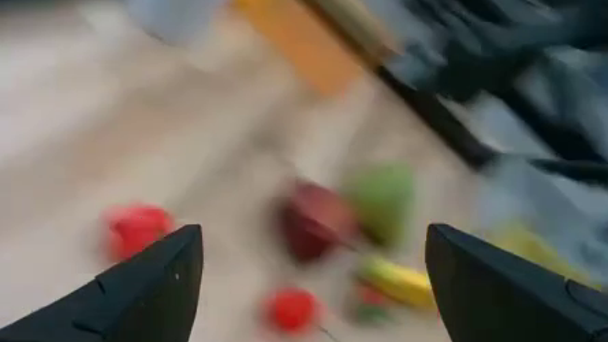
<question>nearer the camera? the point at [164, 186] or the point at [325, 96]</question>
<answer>the point at [164, 186]</answer>
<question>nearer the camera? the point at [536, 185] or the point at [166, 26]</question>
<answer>the point at [166, 26]</answer>
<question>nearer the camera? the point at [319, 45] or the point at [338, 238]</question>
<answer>the point at [338, 238]</answer>
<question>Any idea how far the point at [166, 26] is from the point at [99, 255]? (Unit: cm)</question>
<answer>26 centimetres</answer>
